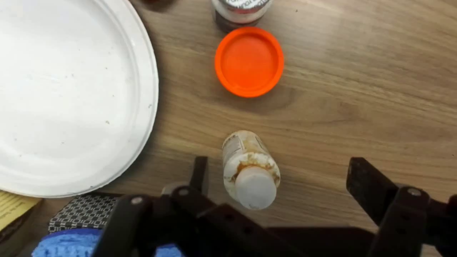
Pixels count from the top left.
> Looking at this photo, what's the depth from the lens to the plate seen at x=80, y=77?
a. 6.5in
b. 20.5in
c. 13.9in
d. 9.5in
d. 9.5in
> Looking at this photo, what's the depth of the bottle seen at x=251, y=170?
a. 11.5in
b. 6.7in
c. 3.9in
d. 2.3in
b. 6.7in
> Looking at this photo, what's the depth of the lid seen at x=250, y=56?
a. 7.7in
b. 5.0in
a. 7.7in
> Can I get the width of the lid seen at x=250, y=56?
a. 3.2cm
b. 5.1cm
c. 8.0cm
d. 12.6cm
b. 5.1cm
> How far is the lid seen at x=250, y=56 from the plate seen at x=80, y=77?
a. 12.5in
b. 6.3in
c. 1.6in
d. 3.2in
b. 6.3in
